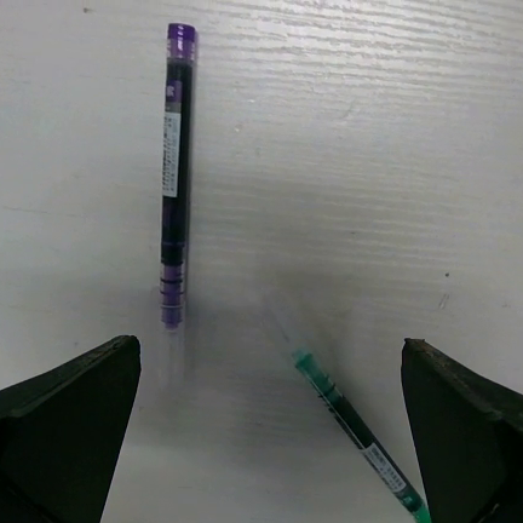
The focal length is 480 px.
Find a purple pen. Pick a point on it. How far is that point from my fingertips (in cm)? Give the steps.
Where the fingertips would meet: pixel (267, 348), depth ≈ 14.9 cm
Purple pen: pixel (182, 36), depth ≈ 16.0 cm
Ahead = object depth - fingertip depth = 16.0 - 14.9 = 1.1 cm
Right of the fingertips ≈ -3.0 cm
Down from the fingertips ≈ -10.4 cm
Distance = √(ahead² + right² + down²) = √(1.1² + (-3.0)² + (-10.4)²) = 10.9 cm
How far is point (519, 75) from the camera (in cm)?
16.7
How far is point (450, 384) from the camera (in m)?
0.10
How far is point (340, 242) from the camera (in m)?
0.19
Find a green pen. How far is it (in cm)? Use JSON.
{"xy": [282, 326], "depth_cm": 20.1}
